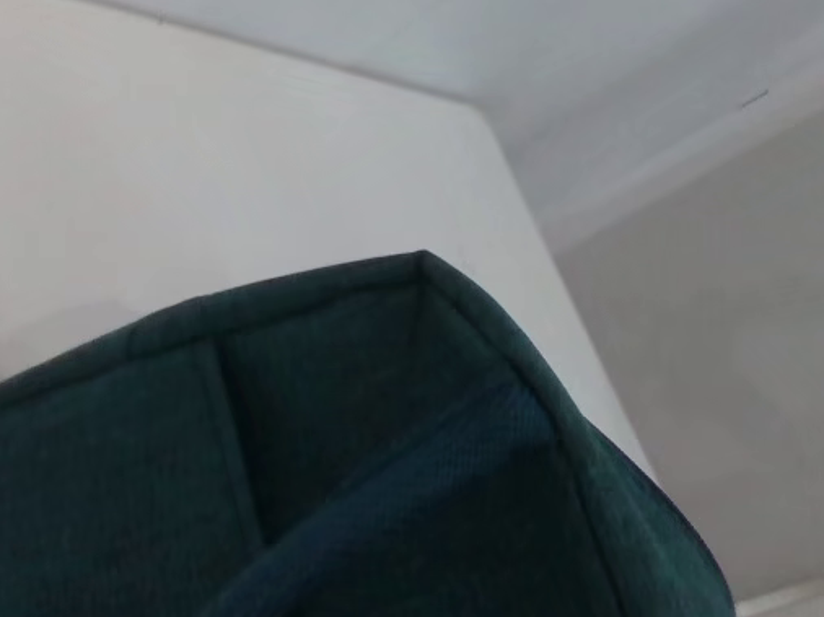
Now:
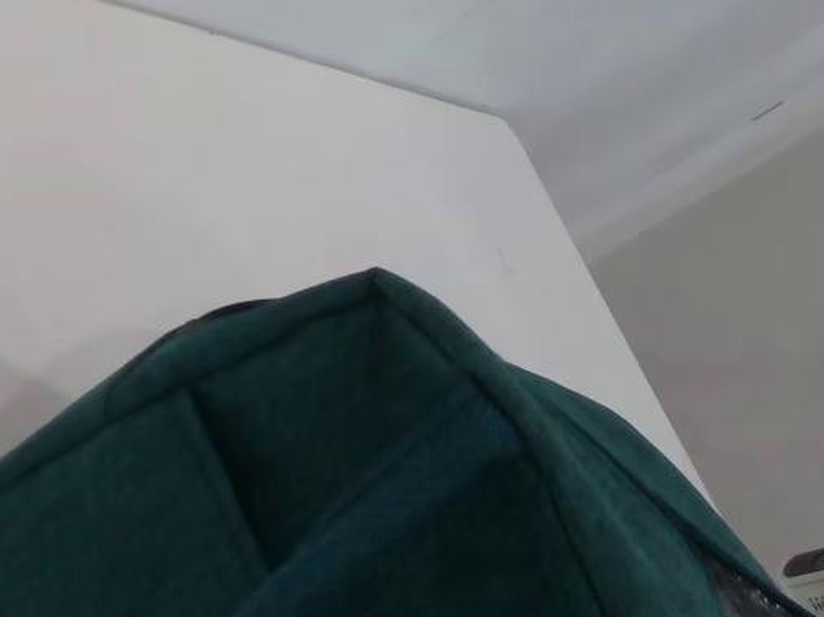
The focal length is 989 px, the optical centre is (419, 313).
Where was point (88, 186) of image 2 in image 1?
[12, 185]
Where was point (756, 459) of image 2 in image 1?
[728, 446]
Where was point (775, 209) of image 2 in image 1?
[759, 196]
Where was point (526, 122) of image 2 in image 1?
[500, 109]
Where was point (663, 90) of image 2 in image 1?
[642, 79]
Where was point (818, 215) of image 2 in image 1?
[801, 204]
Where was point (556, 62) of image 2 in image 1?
[528, 52]
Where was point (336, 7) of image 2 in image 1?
out of view
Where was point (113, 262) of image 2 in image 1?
[34, 266]
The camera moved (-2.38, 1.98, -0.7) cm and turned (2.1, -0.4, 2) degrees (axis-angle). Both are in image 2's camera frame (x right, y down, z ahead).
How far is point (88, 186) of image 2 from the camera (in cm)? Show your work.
Same point in image 1: (12, 185)
Lens distortion: small
With the camera's turn undone = (12, 185) rotated by (-2.1, 0.4, -2) degrees = (18, 236)
Shift in x = 18 - 88 = -70 px
Pixels from centre = 18 - 419 = -401 px
Depth = (focal length * move right - pixels from centre * move ahead) / shift = (989 * (-2.38) - (-401) * (-0.7)) / (-70) = (-2353.82 - 280.7) / (-70) = -2634.52 / (-70) = 37.6 cm
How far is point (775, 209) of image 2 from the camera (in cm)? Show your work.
Same point in image 1: (759, 196)
Lens distortion: small
With the camera's turn undone = (759, 196) rotated by (-2.1, 0.4, -2) degrees = (762, 220)
Shift in x = 762 - 775 = -13 px
Pixels from centre = 762 - 419 = 343 px
Depth = (focal length * move right - pixels from centre * move ahead) / shift = (989 * (-2.38) - 343 * (-0.7)) / (-13) = (-2353.82 - (-240.1)) / (-13) = -2113.72 / (-13) = 162.6 cm
